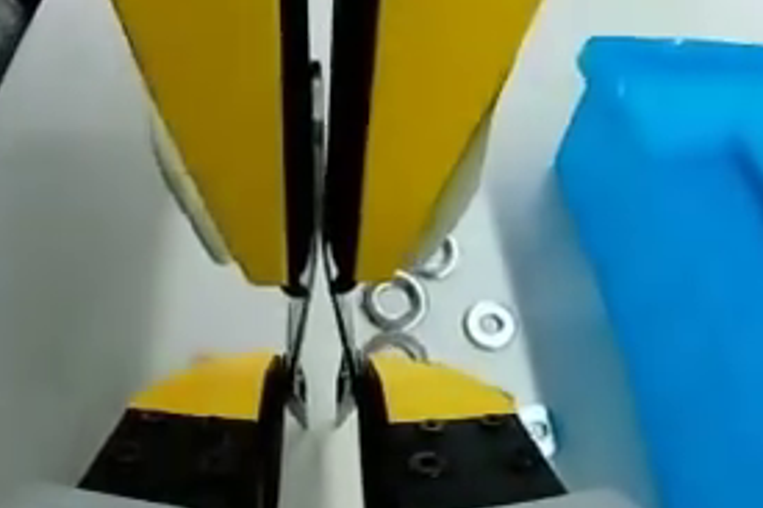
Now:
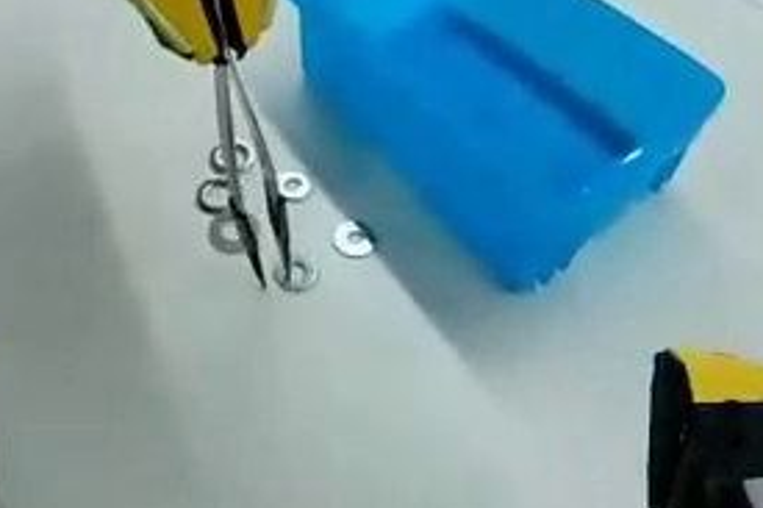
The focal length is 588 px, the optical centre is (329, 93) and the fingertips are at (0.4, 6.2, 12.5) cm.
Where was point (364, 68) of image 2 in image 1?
[630, 193]
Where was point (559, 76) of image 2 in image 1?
out of view
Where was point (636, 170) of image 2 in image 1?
out of view
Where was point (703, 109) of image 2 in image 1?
out of view
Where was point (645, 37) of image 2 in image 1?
out of view
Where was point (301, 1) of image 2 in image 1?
[590, 73]
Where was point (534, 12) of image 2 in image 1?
out of view
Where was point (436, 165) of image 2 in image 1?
[672, 374]
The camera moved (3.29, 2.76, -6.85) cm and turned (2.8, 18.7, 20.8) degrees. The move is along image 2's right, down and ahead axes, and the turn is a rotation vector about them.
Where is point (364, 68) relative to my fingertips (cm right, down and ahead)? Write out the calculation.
Same point in image 1: (630, 193)
Lens distortion: too large to triangulate
Depth ≈ 22.9 cm
Right of the camera = (x - centre x) * depth / focal length = (364 - 329) * 22.9 / 588 = 1.4 cm
Down from the camera = (y - centre y) * depth / focal length = (68 - 93) * 22.9 / 588 = -1.0 cm
From the fingertips = (right, down, depth) - fingertips = (1.4, -1.0, 22.9) - (0.4, 6.2, 12.5) = (1.0, -7.2, 10.4) cm
Between the fingers? no
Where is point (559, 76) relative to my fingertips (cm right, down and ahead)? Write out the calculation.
Same point in image 1: out of view, so can't triangulate
Depth ≈ 28.1 cm
Right of the camera ≈ 11.6 cm
Down from the camera ≈ -0.9 cm
From the fingertips = (right, down, depth) - fingertips = (11.6, -0.9, 28.1) - (0.4, 6.2, 12.5) = (11.2, -7.1, 15.6) cm
Between the fingers? no
